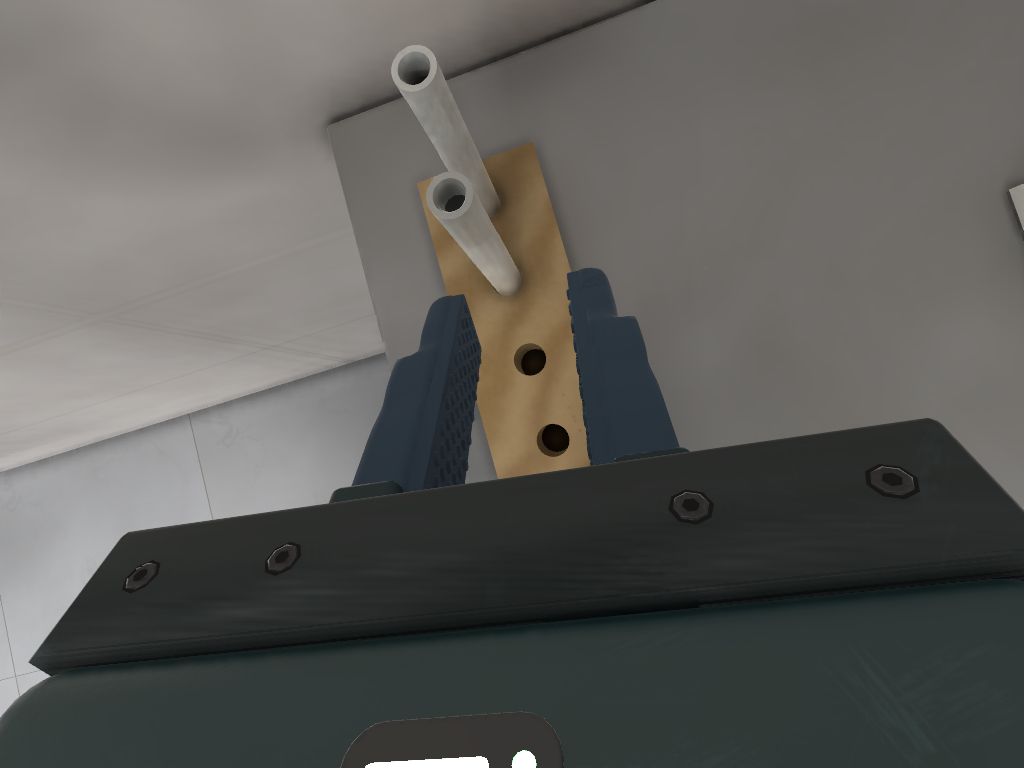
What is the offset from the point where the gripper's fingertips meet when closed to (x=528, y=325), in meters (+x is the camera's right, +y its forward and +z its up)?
(0.006, 0.136, 0.012)

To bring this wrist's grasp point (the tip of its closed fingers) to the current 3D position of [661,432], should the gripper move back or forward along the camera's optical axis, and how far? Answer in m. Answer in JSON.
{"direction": "back", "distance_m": 0.065}

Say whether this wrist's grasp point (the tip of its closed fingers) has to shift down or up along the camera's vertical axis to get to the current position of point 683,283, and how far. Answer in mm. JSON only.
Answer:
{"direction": "up", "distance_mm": 39}

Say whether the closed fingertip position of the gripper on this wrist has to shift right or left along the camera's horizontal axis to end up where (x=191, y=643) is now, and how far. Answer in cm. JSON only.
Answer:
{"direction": "left", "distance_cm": 3.9}

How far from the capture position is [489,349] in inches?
11.44

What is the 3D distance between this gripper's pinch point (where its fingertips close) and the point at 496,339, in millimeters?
139

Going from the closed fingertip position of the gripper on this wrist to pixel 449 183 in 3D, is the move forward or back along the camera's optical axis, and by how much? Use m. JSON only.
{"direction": "forward", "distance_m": 0.024}

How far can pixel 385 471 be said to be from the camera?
0.307 feet

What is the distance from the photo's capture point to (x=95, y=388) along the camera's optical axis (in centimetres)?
80.8

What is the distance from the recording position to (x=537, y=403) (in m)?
0.28

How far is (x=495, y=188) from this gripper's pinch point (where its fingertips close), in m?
0.17

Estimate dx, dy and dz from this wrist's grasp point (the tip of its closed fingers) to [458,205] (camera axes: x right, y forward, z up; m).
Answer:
(-0.022, 0.033, 0.042)

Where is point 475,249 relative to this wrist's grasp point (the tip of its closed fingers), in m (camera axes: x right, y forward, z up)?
(-0.017, 0.055, 0.033)

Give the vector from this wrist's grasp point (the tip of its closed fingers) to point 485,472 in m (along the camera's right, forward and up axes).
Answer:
(-0.019, 0.172, -0.076)

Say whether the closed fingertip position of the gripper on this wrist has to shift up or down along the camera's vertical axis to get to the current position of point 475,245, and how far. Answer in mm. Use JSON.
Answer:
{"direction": "up", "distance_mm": 33}

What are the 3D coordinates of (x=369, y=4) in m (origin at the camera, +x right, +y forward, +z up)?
(-0.074, 0.271, 0.198)

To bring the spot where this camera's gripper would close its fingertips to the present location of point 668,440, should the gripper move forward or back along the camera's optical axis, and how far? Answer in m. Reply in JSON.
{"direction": "back", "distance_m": 0.067}

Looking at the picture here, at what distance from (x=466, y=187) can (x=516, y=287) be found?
114 mm
